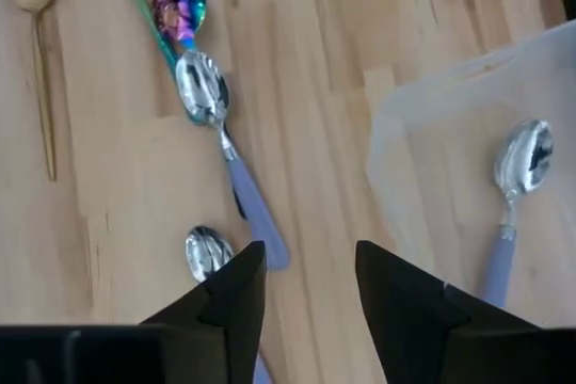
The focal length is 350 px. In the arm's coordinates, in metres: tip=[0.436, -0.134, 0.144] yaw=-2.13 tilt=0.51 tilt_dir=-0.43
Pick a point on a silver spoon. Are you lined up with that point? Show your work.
Silver spoon: at (524, 159)
Going straight down, the gripper lands at: (311, 247)
Offset right in the picture: about 0.140 m
Offset up in the picture: about 0.058 m
Picture right, in the arm's axes = (cos(yaw), sin(yaw)) = (cos(-2.13), sin(-2.13)) = (-0.531, -0.848)
Picture up, in the arm's axes = (-sin(yaw), cos(yaw)) = (0.848, -0.531)
Move = offset right * picture right + offset up * picture up = 0.140 * (-0.531, -0.848) + 0.058 * (0.848, -0.531) = (-0.025, -0.150) m
Goal = tip + move = (0.436, -0.134) + (-0.025, -0.150) = (0.411, -0.284) m
Distance to move = sqrt((-0.025)^2 + (-0.150)^2) = 0.152 m
Lined up (within 0.02 m)? 0.152 >= 0.02, so no
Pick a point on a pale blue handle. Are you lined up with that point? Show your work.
Pale blue handle: at (260, 222)
Going straight down, the gripper lands at: (311, 247)
Offset right in the picture: about -0.036 m
Offset up in the picture: about 0.018 m
Picture right, in the arm's axes = (cos(yaw), sin(yaw)) = (cos(-2.13), sin(-2.13)) = (-0.531, -0.848)
Picture up, in the arm's axes = (-sin(yaw), cos(yaw)) = (0.848, -0.531)
Move = offset right * picture right + offset up * picture up = -0.036 * (-0.531, -0.848) + 0.018 * (0.848, -0.531) = (0.034, 0.021) m
Goal = tip + move = (0.436, -0.134) + (0.034, 0.021) = (0.470, -0.113) m
Distance to move = sqrt(0.034^2 + 0.021^2) = 0.040 m
Lined up (within 0.02 m)? 0.040 >= 0.02, so no
